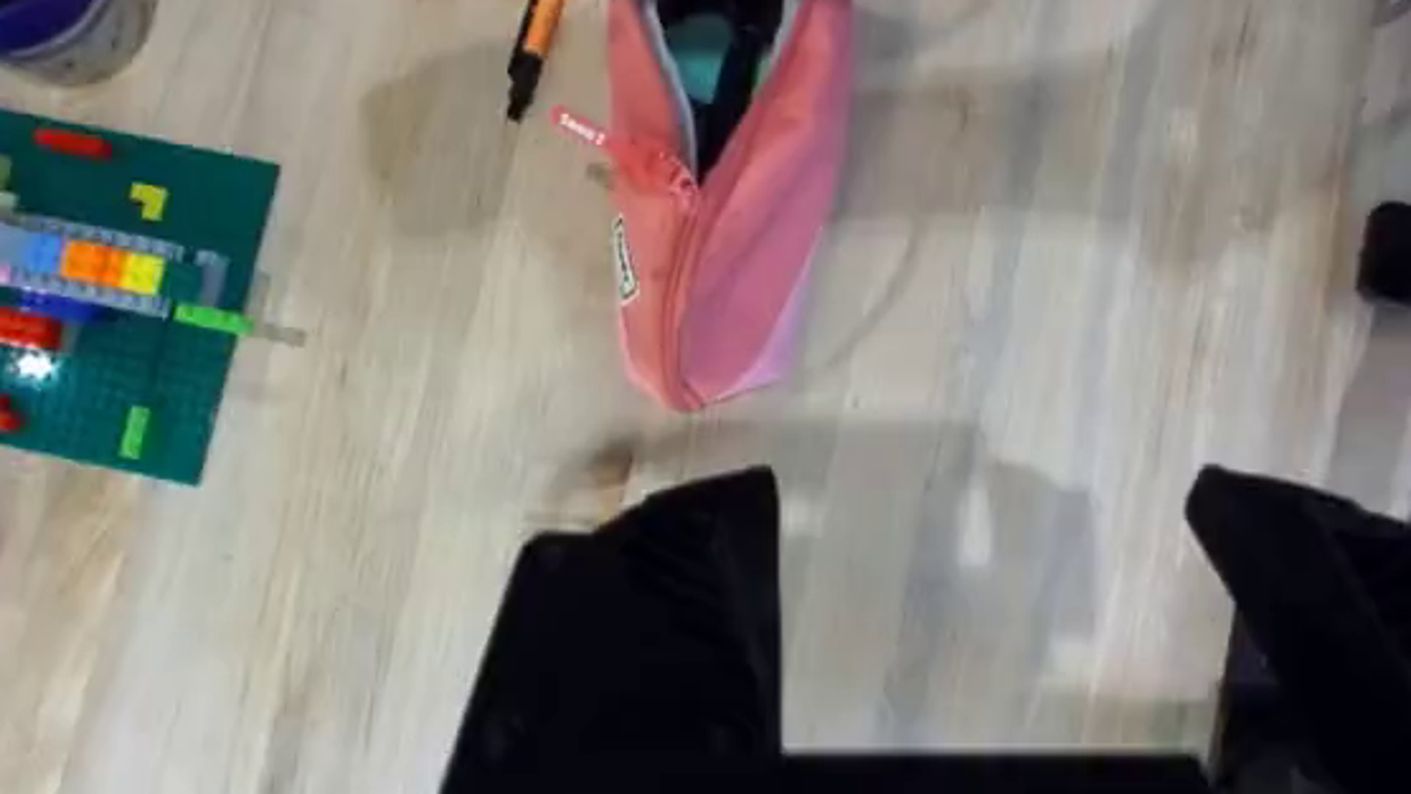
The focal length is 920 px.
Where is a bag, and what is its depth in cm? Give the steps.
Position in the image: (727, 29)
Opposite edges: (615, 186), (836, 186)
Size in pixels = 836 - 615 = 221 px
Physical size ≈ 9.2 cm
Depth = focal length × physical size / size in pixels = 920 × 9.2 / 221 = 38.3 cm
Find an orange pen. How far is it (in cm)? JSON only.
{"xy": [546, 1], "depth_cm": 44.8}
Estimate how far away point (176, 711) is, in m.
0.430
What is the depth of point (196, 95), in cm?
45.5
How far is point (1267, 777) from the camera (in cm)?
39.1
